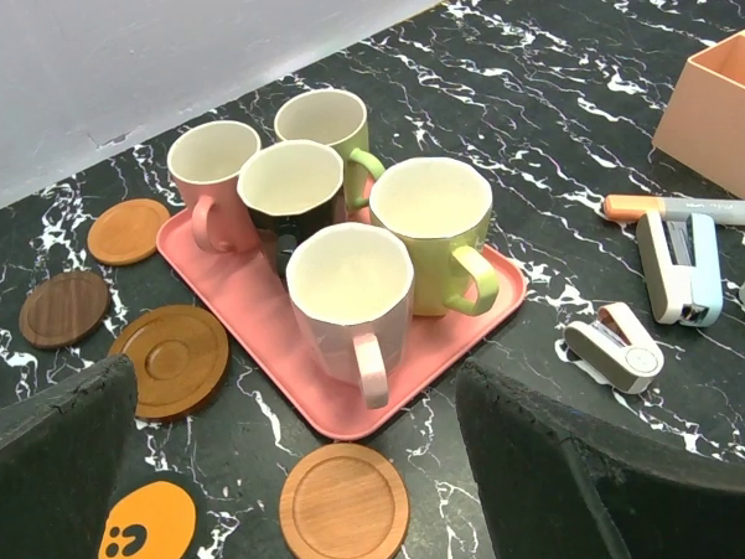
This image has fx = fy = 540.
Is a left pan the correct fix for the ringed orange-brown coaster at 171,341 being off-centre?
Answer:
yes
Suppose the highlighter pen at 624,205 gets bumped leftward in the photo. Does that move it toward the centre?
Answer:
yes
